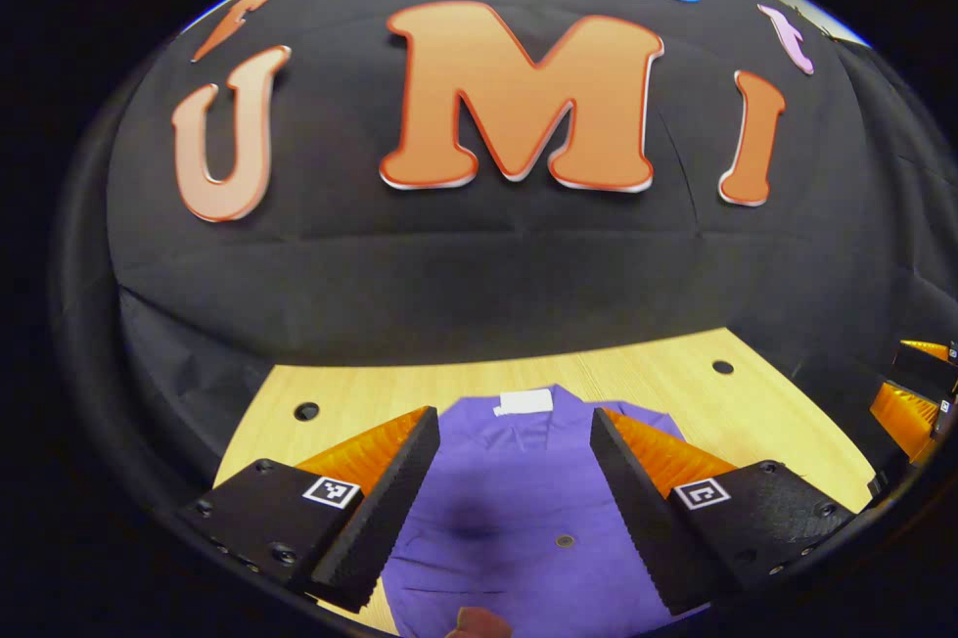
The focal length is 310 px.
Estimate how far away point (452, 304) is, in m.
0.526
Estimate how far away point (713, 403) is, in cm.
50.7
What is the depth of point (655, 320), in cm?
64.2
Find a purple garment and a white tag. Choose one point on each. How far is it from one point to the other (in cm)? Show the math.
Purple garment: at (512, 492), depth: about 35.8 cm
White tag: at (525, 401), depth: about 53.7 cm
Gap across the image: about 9.8 cm
Depth gap = 53.7 - 35.8 = 17.9 cm
Straight-line distance = sqrt(gap across the image^2 + depth gap^2) = sqrt(9.8^2 + 17.9^2) = 20.4 cm
